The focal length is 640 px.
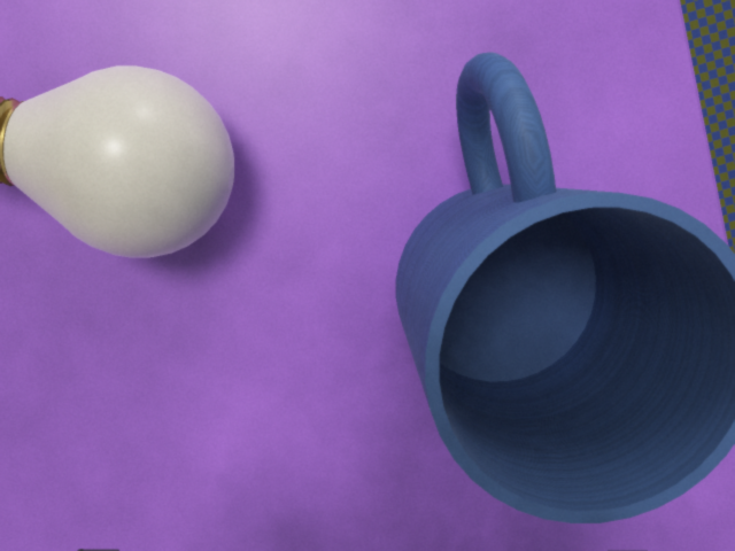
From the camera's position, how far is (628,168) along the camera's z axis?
0.222 metres

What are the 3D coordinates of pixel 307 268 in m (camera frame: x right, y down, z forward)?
(-0.021, -0.003, 0.225)

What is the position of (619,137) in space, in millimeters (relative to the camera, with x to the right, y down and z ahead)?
(87, -48, 221)

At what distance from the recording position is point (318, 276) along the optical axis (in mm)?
226

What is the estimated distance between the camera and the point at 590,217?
0.192 metres

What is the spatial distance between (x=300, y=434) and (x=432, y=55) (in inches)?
5.61

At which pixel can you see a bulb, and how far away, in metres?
(121, 160), 0.164 metres

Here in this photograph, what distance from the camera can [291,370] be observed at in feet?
0.759

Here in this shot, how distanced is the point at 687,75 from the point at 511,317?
0.102 metres

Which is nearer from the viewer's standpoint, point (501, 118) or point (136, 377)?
point (501, 118)

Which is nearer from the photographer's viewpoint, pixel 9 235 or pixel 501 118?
pixel 501 118

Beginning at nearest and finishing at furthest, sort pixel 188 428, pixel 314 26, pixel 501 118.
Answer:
pixel 501 118, pixel 314 26, pixel 188 428

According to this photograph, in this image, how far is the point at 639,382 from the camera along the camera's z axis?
7.07 inches

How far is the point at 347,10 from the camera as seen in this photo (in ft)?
0.695

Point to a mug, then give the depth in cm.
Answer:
[566, 325], 22.7 cm

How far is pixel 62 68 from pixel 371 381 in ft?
0.495

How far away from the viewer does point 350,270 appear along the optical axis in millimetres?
226

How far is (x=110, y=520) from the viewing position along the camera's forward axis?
0.784 feet

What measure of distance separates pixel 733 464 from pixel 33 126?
10.38 inches
